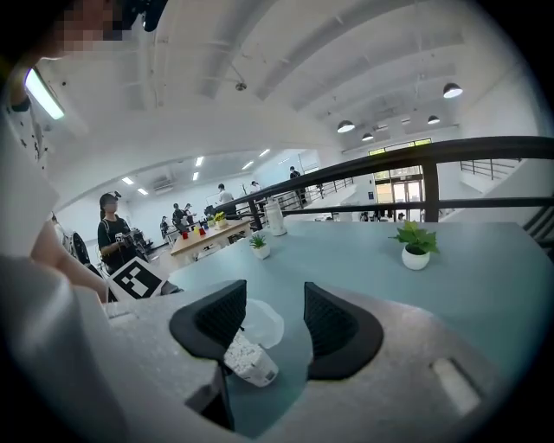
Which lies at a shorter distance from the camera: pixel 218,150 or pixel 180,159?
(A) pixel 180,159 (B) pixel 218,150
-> (A) pixel 180,159
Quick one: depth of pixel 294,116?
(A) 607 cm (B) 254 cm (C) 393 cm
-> (C) 393 cm
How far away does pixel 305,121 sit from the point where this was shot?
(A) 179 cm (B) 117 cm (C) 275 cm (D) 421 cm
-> (D) 421 cm
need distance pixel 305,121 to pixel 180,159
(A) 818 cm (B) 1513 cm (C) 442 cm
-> (C) 442 cm
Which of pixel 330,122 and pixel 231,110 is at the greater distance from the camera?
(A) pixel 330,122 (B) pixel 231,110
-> (A) pixel 330,122
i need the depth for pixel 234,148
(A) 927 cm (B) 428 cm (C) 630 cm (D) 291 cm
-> (D) 291 cm
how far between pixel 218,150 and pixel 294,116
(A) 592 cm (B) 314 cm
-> (B) 314 cm
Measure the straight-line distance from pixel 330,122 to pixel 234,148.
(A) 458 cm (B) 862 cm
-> (A) 458 cm
